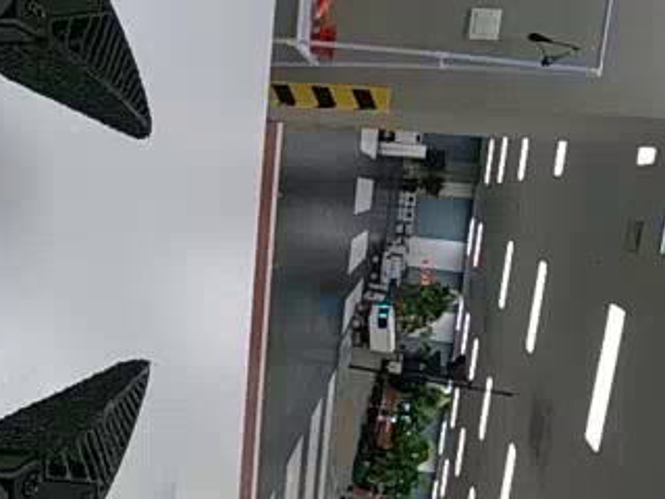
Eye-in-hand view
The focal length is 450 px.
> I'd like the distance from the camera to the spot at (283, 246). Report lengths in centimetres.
Around 359.4 centimetres.
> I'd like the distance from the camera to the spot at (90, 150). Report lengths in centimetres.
Around 28.2 centimetres.
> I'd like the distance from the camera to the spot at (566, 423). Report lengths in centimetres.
Around 462.1 centimetres.
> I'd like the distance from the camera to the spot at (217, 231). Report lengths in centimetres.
Around 46.0 centimetres.
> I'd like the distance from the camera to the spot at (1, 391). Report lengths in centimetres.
Around 24.1 centimetres.
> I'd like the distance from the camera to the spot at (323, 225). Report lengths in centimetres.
Around 484.1 centimetres.
